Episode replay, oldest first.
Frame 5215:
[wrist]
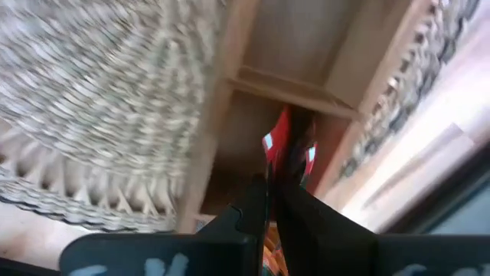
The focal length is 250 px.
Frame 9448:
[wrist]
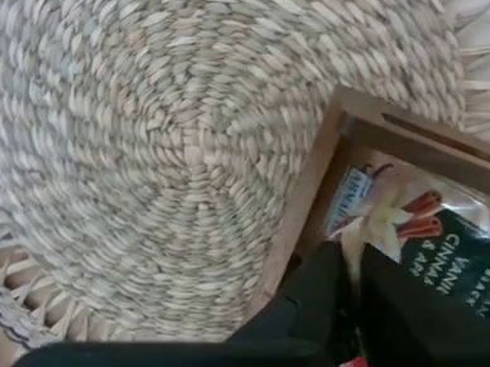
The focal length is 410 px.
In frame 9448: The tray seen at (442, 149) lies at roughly 11.6 cm from the camera.
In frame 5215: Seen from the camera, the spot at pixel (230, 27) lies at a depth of 9.6 cm.
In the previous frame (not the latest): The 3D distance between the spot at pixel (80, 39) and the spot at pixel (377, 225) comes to 28.4 cm.
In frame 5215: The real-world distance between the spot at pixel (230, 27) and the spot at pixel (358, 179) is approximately 17.5 cm.
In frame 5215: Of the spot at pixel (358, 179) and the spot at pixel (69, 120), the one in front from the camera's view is the spot at pixel (69, 120).
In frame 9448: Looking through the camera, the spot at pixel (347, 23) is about 16.7 cm away.
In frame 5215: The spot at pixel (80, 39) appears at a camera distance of 13.3 cm.
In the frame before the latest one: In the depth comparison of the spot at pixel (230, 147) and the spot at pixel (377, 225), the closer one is the spot at pixel (230, 147).
